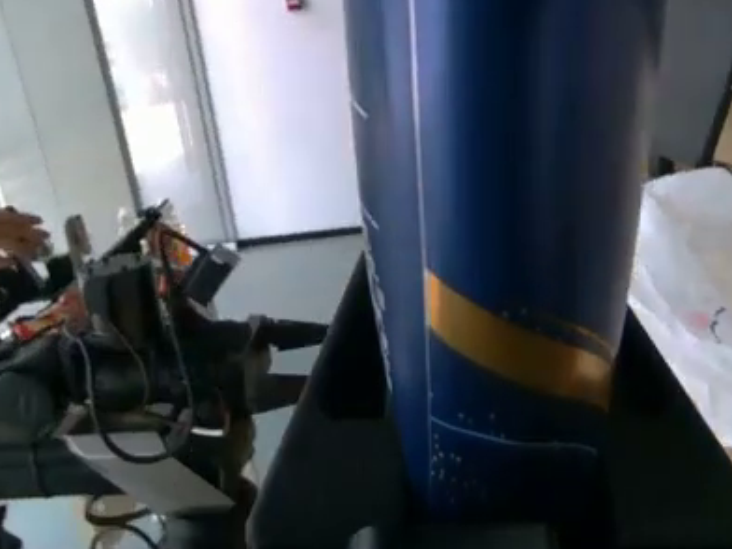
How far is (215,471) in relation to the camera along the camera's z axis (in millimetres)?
515

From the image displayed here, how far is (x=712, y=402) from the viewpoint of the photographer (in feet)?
1.078

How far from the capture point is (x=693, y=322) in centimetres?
33.5

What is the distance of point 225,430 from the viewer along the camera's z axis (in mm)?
506

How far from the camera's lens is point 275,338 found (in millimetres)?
555

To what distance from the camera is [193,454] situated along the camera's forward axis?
505 mm

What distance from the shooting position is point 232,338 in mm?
512

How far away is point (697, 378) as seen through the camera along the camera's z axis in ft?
1.088

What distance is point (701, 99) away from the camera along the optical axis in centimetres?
63.7

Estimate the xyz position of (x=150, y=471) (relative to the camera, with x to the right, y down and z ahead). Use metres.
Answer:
(-0.170, 0.157, 0.508)
